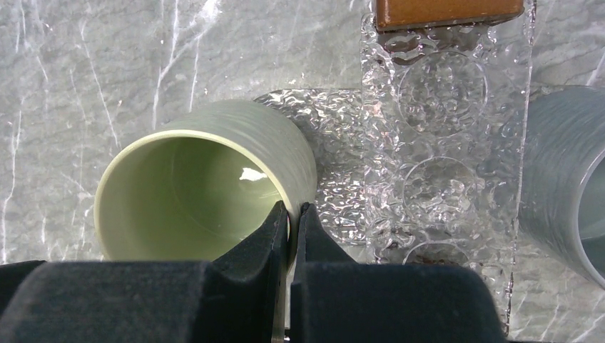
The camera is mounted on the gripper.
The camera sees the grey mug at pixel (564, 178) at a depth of 132 millimeters.
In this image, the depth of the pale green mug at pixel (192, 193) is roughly 191 millimeters.
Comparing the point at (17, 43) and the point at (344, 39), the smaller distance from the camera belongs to the point at (344, 39).
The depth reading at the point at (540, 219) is 147 millimeters.
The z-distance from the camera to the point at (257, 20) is 219 millimeters.
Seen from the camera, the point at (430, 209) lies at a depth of 160 millimeters.
